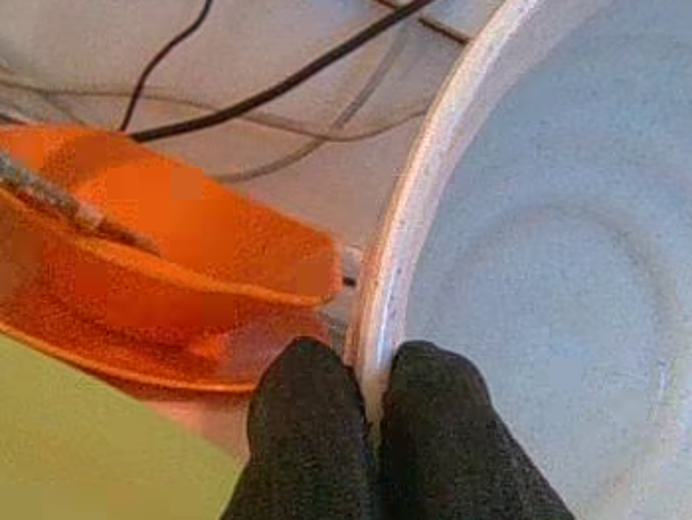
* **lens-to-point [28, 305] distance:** 334mm
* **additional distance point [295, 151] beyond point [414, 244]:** 458mm
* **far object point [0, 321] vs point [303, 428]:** point [0, 321]
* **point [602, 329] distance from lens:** 164mm
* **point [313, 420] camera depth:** 76mm
